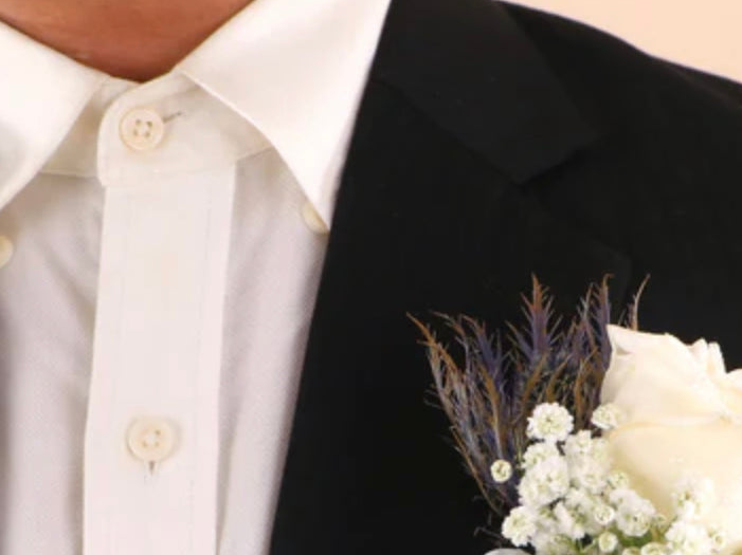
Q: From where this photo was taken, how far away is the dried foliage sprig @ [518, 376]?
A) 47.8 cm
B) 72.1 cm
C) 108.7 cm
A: B
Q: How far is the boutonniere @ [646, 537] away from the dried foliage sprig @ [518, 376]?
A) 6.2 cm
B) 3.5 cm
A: A
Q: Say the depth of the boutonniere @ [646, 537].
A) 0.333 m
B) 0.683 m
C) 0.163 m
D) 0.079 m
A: B
